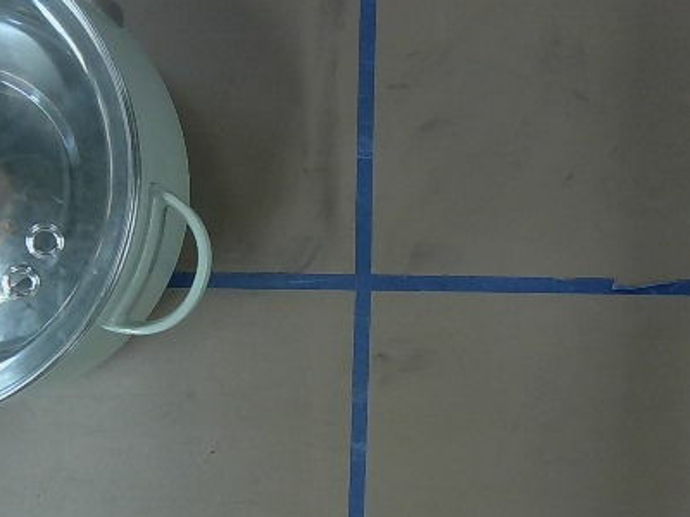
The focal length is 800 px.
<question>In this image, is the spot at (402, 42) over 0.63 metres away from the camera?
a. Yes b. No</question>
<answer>b</answer>
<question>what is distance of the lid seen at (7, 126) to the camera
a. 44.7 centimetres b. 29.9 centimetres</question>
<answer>a</answer>
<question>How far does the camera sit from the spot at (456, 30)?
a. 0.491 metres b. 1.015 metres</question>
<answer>a</answer>
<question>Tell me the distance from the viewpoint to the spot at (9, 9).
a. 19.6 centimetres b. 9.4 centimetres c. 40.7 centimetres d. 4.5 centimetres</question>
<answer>c</answer>
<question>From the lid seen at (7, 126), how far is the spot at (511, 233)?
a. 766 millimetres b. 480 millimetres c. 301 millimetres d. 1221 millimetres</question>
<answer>c</answer>
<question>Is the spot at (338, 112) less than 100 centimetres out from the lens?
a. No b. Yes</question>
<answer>b</answer>
